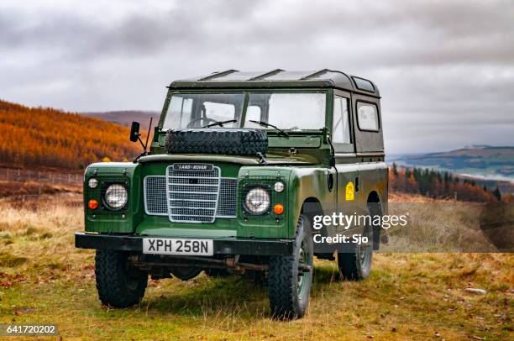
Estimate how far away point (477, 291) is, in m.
9.570
